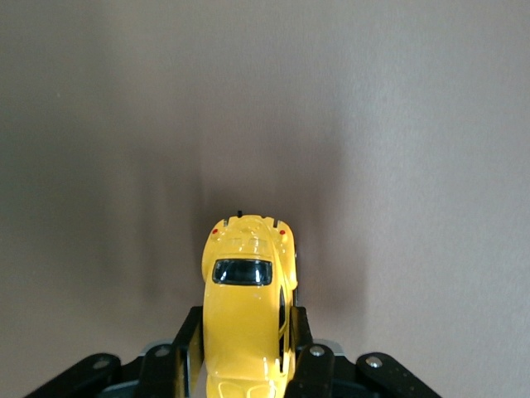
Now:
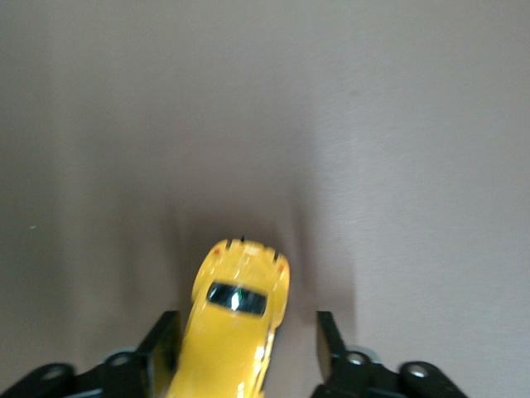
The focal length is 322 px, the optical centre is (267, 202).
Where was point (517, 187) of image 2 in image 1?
out of view
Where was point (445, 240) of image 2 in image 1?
out of view
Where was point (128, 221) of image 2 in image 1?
out of view
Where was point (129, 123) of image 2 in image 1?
out of view
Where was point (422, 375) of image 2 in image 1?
on the gripper
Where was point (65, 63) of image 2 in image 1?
out of view
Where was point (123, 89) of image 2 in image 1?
out of view
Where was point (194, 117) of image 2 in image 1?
out of view
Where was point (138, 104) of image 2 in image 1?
out of view
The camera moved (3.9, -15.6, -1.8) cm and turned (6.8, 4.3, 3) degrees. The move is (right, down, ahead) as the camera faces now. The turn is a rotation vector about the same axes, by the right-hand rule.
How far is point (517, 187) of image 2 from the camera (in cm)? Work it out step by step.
Match in image 1: out of view, so can't triangulate
Depth ≈ 16.2 cm
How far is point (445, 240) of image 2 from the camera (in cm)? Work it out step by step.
Match in image 1: out of view, so can't triangulate
Depth ≈ 16.4 cm
